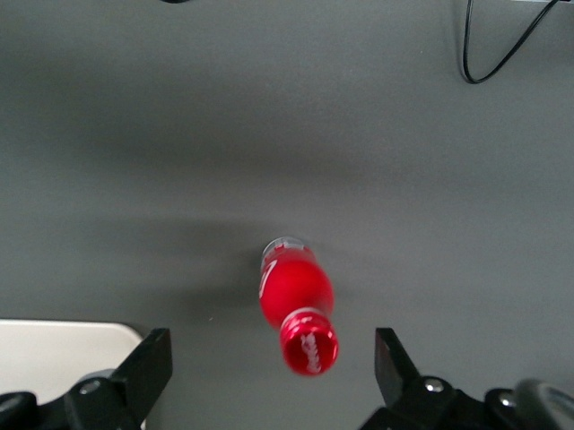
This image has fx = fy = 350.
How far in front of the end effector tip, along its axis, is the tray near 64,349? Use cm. Roughly 16.4 cm.
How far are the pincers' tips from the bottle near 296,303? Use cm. Roughly 4.3 cm.
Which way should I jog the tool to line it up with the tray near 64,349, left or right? Left.
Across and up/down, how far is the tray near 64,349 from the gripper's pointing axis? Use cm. 21.1 cm left and 9.9 cm down.
